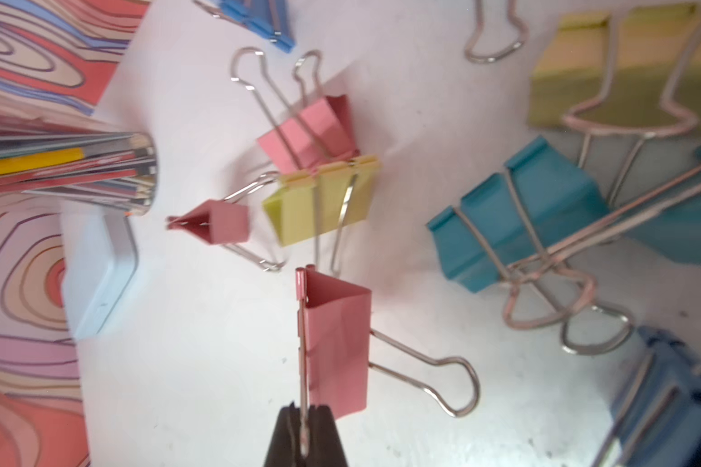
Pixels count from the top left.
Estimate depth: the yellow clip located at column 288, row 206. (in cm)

It's roughly 13.1 cm from the lens.

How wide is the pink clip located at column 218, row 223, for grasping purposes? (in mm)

About 25 mm.

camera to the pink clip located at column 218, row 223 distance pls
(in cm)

Its depth is about 18.7 cm.

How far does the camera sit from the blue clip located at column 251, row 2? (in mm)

I'd say 165 mm.

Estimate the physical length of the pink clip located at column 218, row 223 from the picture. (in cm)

I'd say 5.1 cm.

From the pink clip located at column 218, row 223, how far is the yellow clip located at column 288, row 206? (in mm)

Roughly 73 mm.

